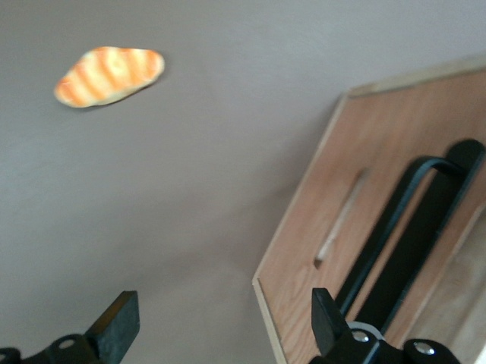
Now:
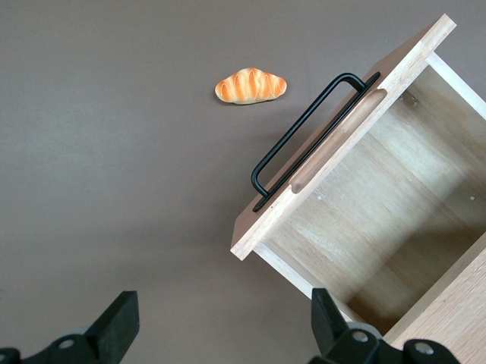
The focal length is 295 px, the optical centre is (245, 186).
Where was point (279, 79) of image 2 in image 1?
[144, 53]
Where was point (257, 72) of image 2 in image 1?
[109, 51]
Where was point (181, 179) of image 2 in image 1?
[63, 230]
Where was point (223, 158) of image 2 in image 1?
[111, 185]
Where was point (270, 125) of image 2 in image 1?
[160, 121]
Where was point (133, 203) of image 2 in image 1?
[9, 282]
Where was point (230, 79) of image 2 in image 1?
[71, 73]
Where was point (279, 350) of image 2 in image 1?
out of view
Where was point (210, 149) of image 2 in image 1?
[88, 178]
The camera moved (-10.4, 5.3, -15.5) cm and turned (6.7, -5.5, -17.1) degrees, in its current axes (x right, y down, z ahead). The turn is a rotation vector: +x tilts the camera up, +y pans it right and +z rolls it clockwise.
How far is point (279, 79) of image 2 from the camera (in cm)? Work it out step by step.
Same point in image 1: (144, 53)
Lens distortion: small
Without the rotation = (144, 53) rotated by (-6.7, 5.5, 17.1) degrees = (214, 77)
Disparity in x = 214 - 279 = -65 px
Pixels from centre = 214 - 245 = -31 px
Depth = (focal length × move right - pixels from centre × move ahead) / disparity = (295 × (-10.4) - (-31) × (-15.5)) / (-65) = (-3068 - 480.5) / (-65) = -3548.5 / (-65) = 54.6 cm
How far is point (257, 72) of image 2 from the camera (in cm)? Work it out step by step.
Same point in image 1: (109, 51)
Lens distortion: small
Without the rotation = (109, 51) rotated by (-6.7, 5.5, 17.1) degrees = (184, 67)
Disparity in x = 184 - 257 = -73 px
Pixels from centre = 184 - 245 = -61 px
Depth = (focal length × move right - pixels from centre × move ahead) / disparity = (295 × (-10.4) - (-61) × (-15.5)) / (-73) = (-3068 - 945.5) / (-73) = -4013.5 / (-73) = 55.0 cm
